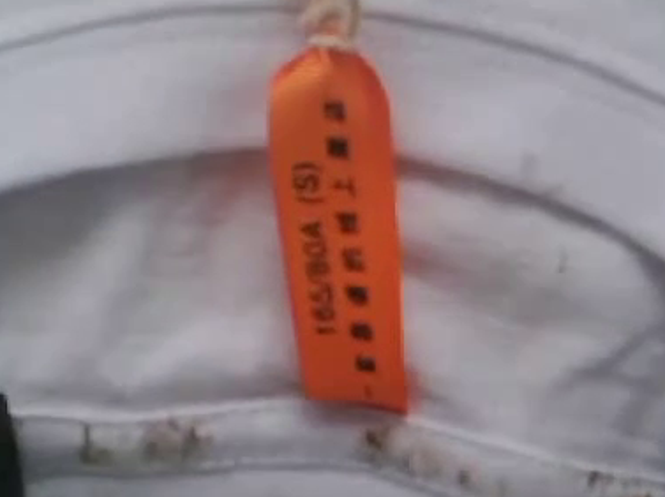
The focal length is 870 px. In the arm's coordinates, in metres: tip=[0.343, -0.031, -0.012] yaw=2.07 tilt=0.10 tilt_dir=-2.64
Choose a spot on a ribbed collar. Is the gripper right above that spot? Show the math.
Ribbed collar: pixel (366, 453)
Going straight down, the gripper lands at: (355, 441)
Offset right in the picture ≈ 0.003 m
Offset up in the picture ≈ -0.001 m
Picture right, in the arm's axes = (cos(yaw), sin(yaw)) = (cos(2.07), sin(2.07)) = (-0.479, 0.878)
Picture up, in the arm's axes = (-sin(yaw), cos(yaw)) = (-0.878, -0.479)
Move = offset right · picture right + offset up · picture up = 0.003 · (-0.479, 0.878) + (-0.001) · (-0.878, -0.479) = (-0.001, 0.003) m
Target = tip + move = (0.343, -0.031) + (-0.001, 0.003) = (0.342, -0.028) m
Distance to move = √((-0.001)² + 0.003²) = 0.003 m
Lined up (within 0.02 m)? 0.003 < 0.02, so yes
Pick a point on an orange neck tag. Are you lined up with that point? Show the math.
Orange neck tag: pixel (343, 229)
Going straight down, the gripper lands at: (355, 441)
Offset right in the picture ≈ -0.002 m
Offset up in the picture ≈ 0.033 m
Picture right, in the arm's axes = (cos(yaw), sin(yaw)) = (cos(2.07), sin(2.07)) = (-0.479, 0.878)
Picture up, in the arm's axes = (-sin(yaw), cos(yaw)) = (-0.878, -0.479)
Move = offset right · picture right + offset up · picture up = -0.002 · (-0.479, 0.878) + 0.033 · (-0.878, -0.479) = (-0.028, -0.018) m
Target = tip + move = (0.343, -0.031) + (-0.028, -0.018) = (0.315, -0.049) m
Distance to move = √((-0.028)² + (-0.018)²) = 0.033 m
Lined up (within 0.02 m)? 0.033 ≥ 0.02, so no
